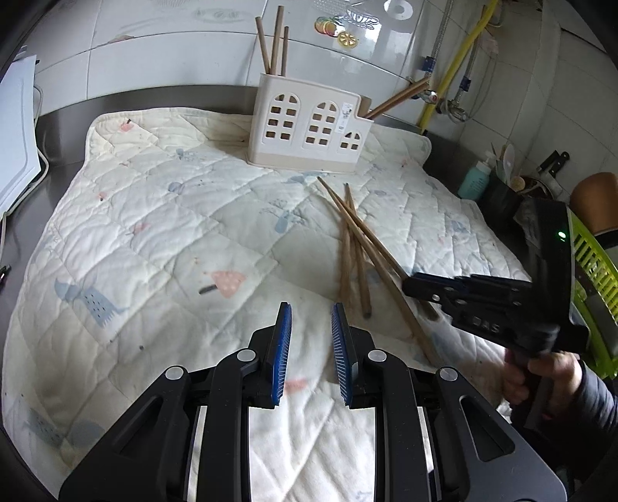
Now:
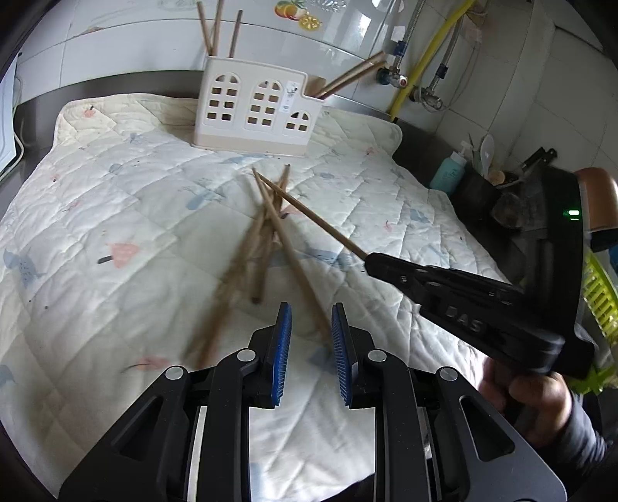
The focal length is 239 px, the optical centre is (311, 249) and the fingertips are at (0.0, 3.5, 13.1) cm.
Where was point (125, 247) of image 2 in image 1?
[228, 275]
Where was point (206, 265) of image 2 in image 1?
[314, 287]
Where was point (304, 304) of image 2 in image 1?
[401, 316]
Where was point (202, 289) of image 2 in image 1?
[321, 311]
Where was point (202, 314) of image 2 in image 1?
[328, 333]
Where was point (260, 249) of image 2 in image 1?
[355, 268]
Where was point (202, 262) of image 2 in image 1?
[310, 285]
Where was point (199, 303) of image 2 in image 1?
[322, 324]
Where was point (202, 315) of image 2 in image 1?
[328, 334]
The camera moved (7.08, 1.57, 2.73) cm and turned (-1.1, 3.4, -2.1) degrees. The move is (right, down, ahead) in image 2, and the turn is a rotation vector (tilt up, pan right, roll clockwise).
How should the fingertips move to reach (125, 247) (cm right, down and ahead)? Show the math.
Match in image 1: (228, 275)
Lens distortion: too large to triangulate
Depth ~ 14.8 cm
Right of the camera ~ -14.9 cm
Down from the camera ~ -0.2 cm
From the fingertips = (right, down, depth) - fingertips = (-14.9, -0.2, 14.8) - (0.0, 3.5, 13.1) = (-14.9, -3.7, 1.7) cm
Between the fingers? no
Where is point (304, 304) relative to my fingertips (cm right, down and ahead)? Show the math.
Match in image 1: (401, 316)
Lens distortion: too large to triangulate
Depth ~ 17.3 cm
Right of the camera = (x - centre x) * depth / focal length = (304 - 311) * 17.3 / 239 = -0.5 cm
Down from the camera = (y - centre y) * depth / focal length = (304 - 249) * 17.3 / 239 = 4.0 cm
From the fingertips = (right, down, depth) - fingertips = (-0.5, 4.0, 17.3) - (0.0, 3.5, 13.1) = (-0.5, 0.5, 4.2) cm
Between the fingers? no
